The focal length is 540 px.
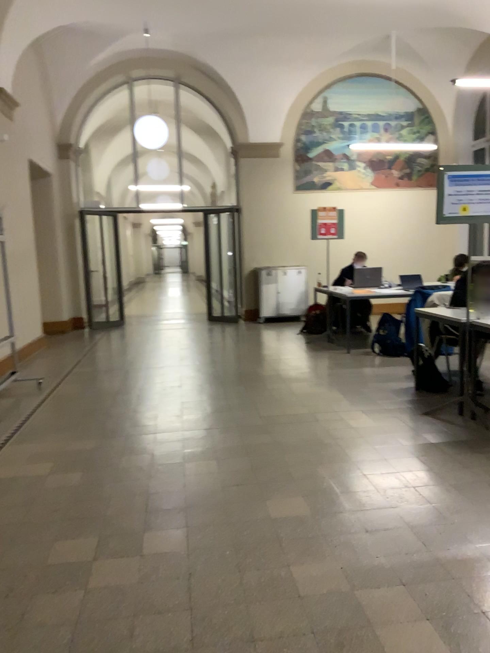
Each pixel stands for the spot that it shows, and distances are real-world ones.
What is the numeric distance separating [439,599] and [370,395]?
8.90ft

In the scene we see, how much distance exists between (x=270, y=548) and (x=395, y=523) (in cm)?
61

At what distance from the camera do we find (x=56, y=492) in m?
2.95

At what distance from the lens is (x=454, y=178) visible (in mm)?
3789

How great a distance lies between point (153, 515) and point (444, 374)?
2.95 metres

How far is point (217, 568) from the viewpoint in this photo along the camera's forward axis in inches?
85.7

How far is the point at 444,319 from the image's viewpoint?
14.1ft

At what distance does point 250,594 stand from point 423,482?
1.32 meters

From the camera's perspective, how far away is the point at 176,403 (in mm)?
4527

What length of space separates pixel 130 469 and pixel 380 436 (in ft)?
5.39

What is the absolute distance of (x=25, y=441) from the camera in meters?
3.75

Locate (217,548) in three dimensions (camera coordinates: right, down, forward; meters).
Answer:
(-0.12, 0.98, 2.33)

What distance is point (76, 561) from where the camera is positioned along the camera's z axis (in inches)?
90.0

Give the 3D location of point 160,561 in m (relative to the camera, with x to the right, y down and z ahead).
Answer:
(-0.34, 1.00, 2.25)

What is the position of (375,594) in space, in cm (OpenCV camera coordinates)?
(48, 100, 198)

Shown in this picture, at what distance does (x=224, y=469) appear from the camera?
10.4 ft

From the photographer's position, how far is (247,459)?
331 cm
